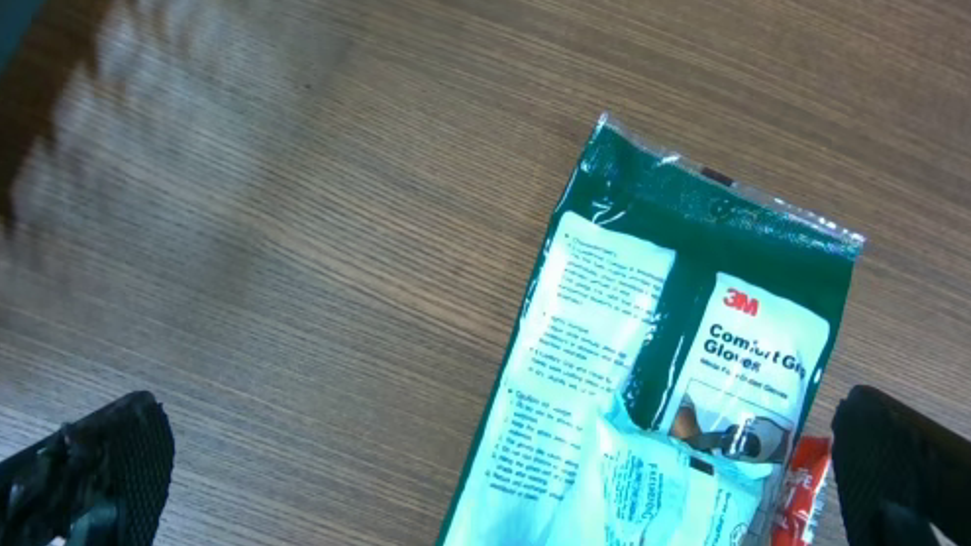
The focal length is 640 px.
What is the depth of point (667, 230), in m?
0.275
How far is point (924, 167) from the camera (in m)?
0.305
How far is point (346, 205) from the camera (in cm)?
27.7
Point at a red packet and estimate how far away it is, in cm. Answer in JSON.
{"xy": [801, 505], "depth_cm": 24.7}
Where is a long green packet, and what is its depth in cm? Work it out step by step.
Position in the image: (679, 321)
Edge pixels: (515, 331), (798, 430)
Apparent span = √((798 − 515)² + (430 − 331)²) = 300 px
Physical span ≈ 12.6 cm
Depth = focal length × physical span ÷ apparent span = 640 × 12.6 ÷ 300 = 26.9 cm
